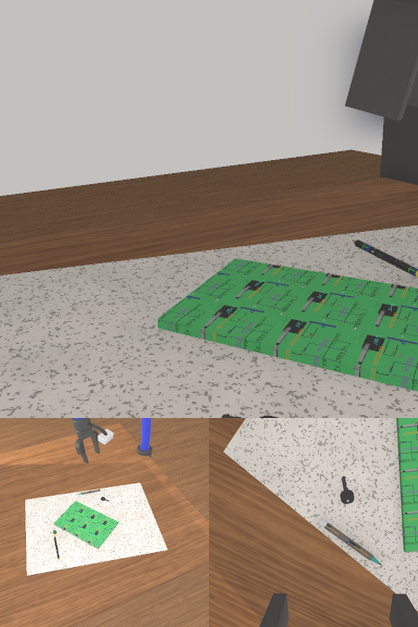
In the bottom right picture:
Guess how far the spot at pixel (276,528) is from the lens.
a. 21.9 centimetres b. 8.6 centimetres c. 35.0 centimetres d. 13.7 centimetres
c. 35.0 centimetres
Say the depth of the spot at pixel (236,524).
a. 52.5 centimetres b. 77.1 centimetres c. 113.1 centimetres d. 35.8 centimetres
d. 35.8 centimetres
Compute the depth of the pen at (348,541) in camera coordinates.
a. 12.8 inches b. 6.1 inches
a. 12.8 inches
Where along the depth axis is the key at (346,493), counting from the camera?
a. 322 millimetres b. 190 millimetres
a. 322 millimetres
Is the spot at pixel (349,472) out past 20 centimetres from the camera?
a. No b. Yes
b. Yes
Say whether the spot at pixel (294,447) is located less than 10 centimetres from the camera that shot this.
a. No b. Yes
a. No
